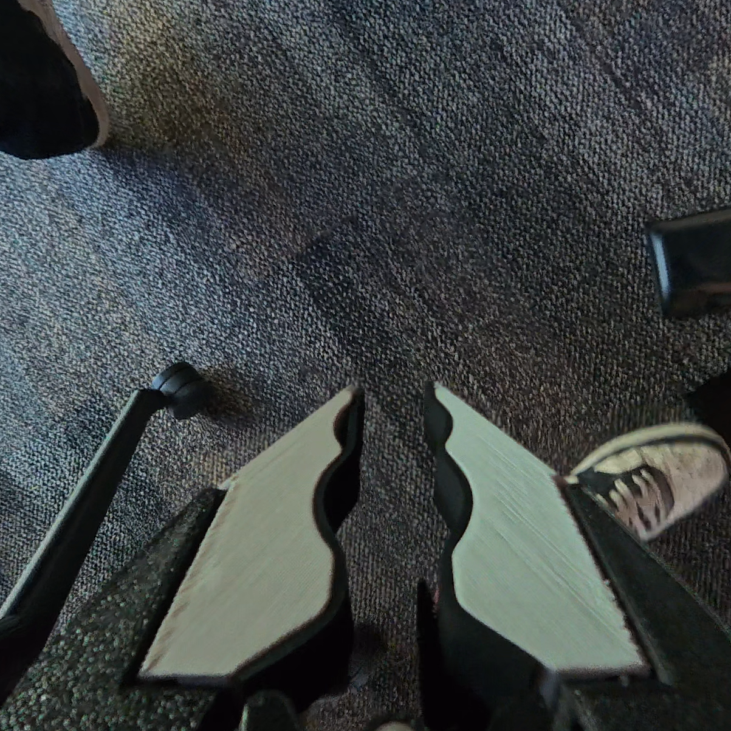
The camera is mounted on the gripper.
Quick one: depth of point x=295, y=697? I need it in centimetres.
6.5 centimetres, roughly.
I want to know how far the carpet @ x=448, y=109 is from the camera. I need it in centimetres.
65.5 centimetres or so.
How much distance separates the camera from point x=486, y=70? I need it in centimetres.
It's about 65.3 centimetres away.
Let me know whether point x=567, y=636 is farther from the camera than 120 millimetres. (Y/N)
N
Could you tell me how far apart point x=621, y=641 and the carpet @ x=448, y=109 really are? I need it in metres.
My estimate is 0.692 metres.
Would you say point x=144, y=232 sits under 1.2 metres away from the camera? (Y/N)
Y
